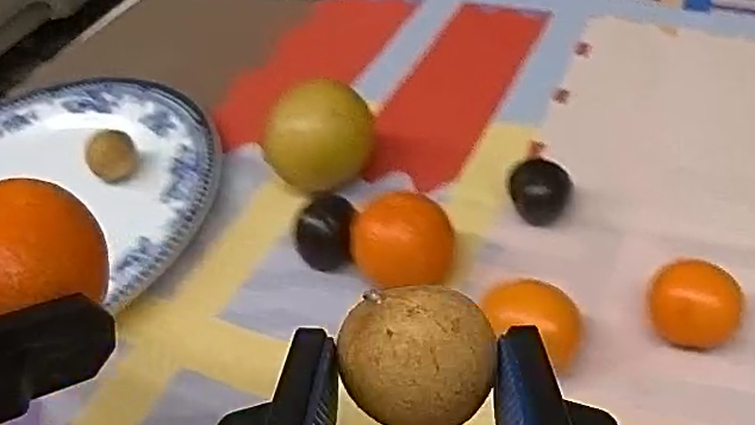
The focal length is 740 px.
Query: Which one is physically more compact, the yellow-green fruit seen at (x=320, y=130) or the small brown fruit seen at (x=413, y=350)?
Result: small brown fruit
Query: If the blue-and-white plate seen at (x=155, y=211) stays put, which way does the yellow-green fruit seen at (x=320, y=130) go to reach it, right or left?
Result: left
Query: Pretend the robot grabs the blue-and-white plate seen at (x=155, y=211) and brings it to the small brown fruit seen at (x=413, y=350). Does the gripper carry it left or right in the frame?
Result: right
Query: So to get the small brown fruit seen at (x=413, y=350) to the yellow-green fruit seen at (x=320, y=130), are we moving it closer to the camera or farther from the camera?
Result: farther
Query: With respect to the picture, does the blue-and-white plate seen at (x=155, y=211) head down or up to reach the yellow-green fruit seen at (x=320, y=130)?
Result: up
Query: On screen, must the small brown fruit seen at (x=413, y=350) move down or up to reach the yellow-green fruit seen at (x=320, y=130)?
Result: up
